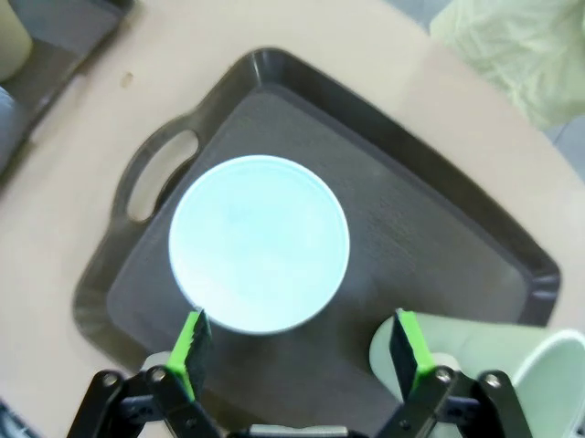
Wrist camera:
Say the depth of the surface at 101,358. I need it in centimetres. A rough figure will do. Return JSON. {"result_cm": 23}
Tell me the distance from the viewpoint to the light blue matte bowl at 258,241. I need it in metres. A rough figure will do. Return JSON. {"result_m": 0.21}
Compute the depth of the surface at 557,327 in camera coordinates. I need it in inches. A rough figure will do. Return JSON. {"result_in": 12}
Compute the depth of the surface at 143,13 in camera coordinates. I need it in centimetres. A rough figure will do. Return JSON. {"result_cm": 26}
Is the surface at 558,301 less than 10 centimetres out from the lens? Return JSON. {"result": false}
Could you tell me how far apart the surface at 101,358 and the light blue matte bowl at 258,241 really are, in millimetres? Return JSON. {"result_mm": 177}
